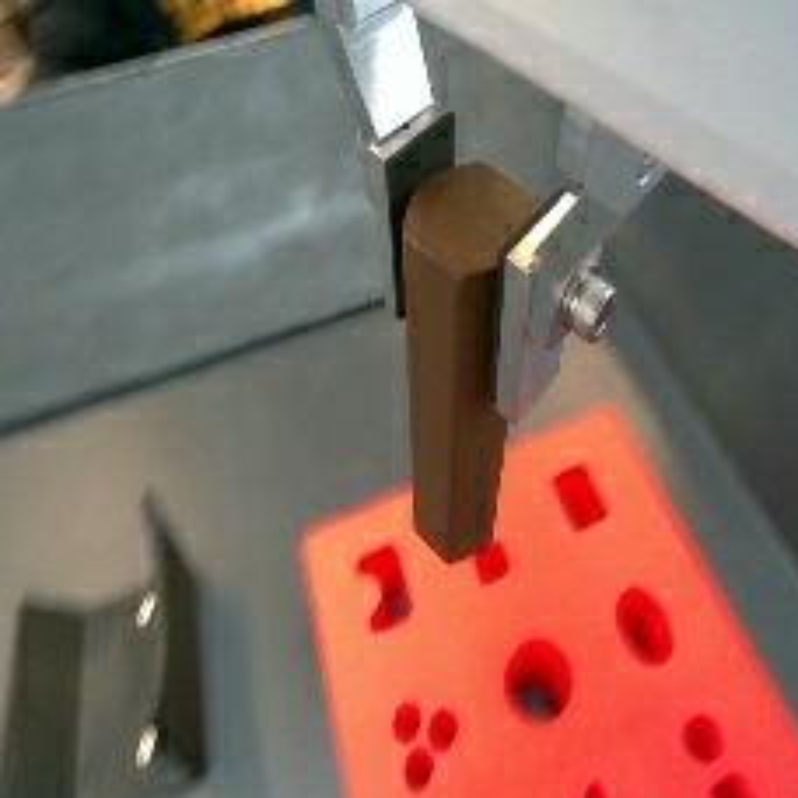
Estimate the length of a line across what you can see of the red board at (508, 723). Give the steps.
Physical span ≈ 22.9 cm
Endpoints: (347, 790), (739, 629)
Span in the image = √((739 − 347)² + (790 − 629)²) = 424 px
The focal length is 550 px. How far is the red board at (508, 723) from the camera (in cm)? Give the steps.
Depth = focal length × physical span ÷ span in the image = 550 × 22.9 ÷ 424 = 29.7 cm
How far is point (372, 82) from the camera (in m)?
0.12
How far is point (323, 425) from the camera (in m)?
0.47
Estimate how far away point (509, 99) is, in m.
0.53
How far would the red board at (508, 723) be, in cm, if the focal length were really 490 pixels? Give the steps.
Depth = focal length × physical span ÷ span in the image = 490 × 22.9 ÷ 424 = 26.5 cm
